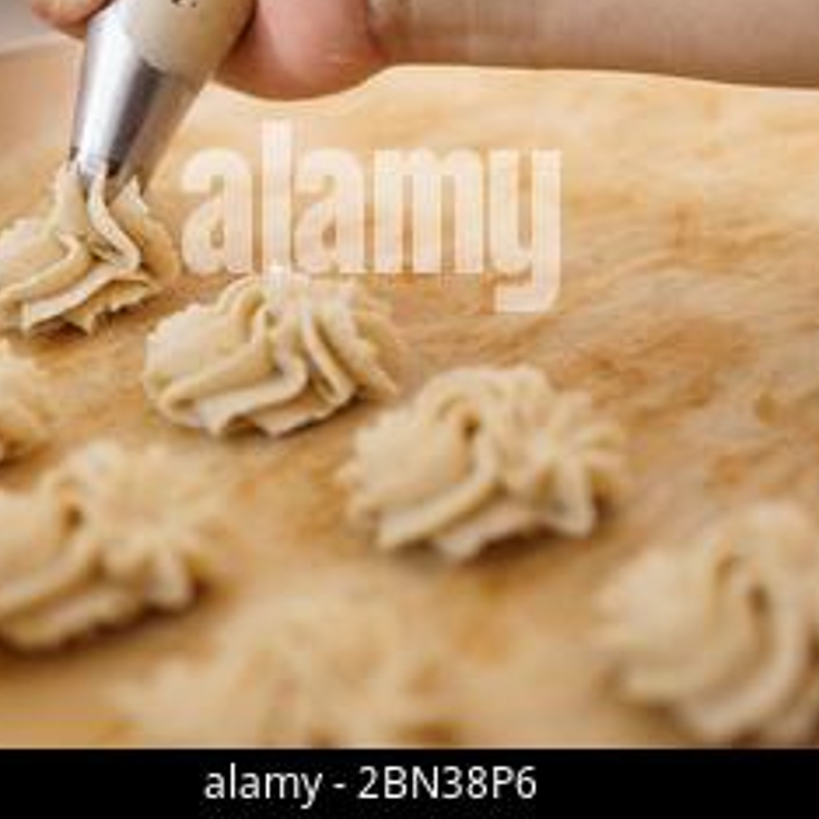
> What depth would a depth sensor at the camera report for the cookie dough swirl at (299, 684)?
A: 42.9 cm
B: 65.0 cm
A
